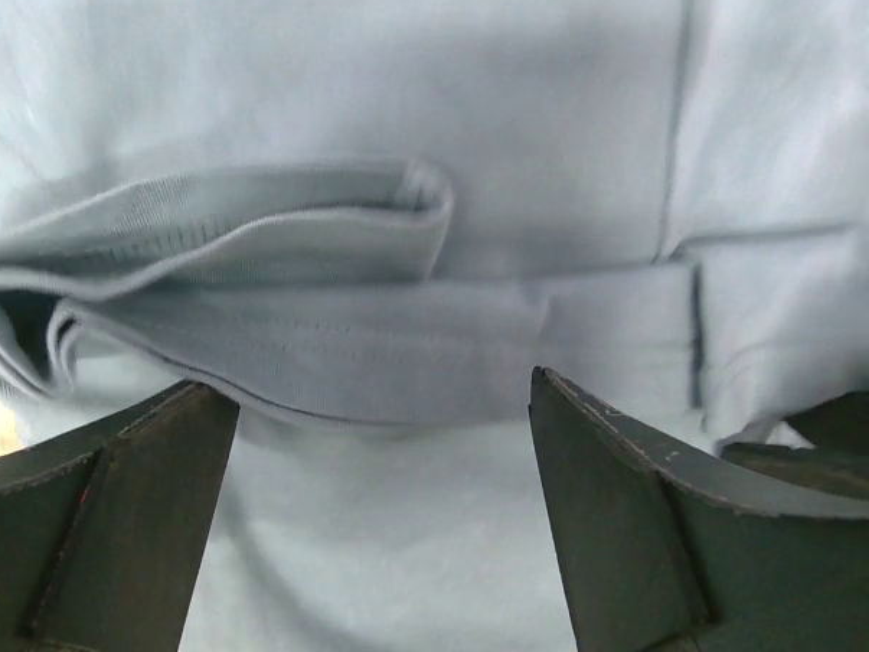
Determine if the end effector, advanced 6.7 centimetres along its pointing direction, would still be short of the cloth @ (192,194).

Nope.

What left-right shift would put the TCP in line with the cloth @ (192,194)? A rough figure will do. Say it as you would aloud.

Five centimetres to the left.

